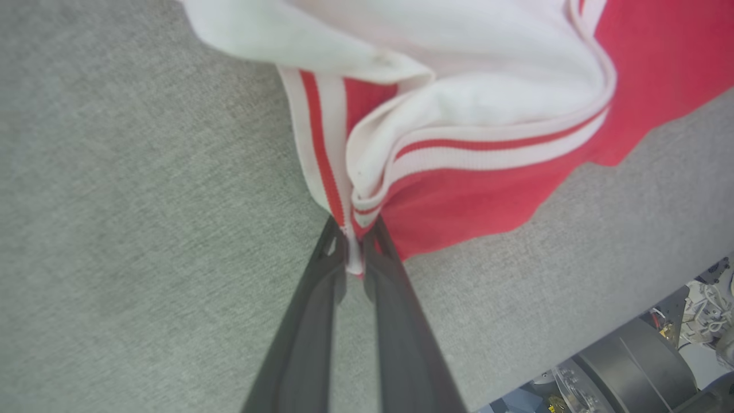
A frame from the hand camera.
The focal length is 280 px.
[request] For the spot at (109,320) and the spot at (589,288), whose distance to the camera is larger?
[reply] The spot at (589,288).
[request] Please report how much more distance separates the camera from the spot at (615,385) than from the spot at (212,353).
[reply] About 7.4 inches.
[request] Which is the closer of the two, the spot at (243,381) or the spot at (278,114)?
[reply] The spot at (278,114).
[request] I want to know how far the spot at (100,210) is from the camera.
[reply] About 4.0 inches.
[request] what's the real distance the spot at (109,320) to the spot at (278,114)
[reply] About 4.4 inches.
